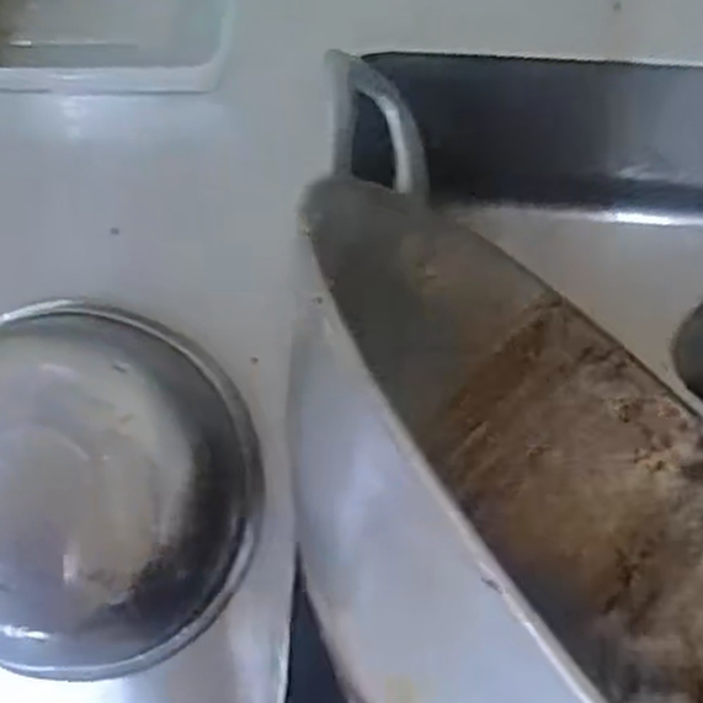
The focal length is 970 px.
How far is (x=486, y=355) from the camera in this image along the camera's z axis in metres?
0.64

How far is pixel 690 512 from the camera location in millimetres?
692

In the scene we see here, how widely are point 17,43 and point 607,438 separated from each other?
1.498 feet

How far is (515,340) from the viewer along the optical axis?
0.66 meters

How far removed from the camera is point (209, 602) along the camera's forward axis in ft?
1.66

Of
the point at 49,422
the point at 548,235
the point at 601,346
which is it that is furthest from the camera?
the point at 548,235

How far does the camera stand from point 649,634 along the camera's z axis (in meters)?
0.65

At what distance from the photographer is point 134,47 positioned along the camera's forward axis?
0.53m

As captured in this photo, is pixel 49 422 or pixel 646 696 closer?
pixel 49 422

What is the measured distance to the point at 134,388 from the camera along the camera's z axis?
46.6cm

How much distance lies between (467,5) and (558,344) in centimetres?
24.5

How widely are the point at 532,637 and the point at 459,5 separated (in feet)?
1.29

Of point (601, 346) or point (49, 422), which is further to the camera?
point (601, 346)

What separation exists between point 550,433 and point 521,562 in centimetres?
9.4

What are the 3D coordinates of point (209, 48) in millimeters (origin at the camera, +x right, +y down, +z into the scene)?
(-77, -162, 535)

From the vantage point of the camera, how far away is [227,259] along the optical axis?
541mm

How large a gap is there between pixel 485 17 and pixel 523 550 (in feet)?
1.08

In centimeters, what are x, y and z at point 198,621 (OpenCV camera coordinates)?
(-8.2, 14.5, 50.6)

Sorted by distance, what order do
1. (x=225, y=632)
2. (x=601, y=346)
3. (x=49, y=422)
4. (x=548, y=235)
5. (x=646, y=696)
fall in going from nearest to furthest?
1. (x=49, y=422)
2. (x=225, y=632)
3. (x=646, y=696)
4. (x=601, y=346)
5. (x=548, y=235)

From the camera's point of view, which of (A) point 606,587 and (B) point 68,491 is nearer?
(B) point 68,491

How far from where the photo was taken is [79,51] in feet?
1.75

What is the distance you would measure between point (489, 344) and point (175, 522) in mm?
259

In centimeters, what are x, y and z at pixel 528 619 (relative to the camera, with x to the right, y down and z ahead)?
(4.2, 6.4, 22.6)
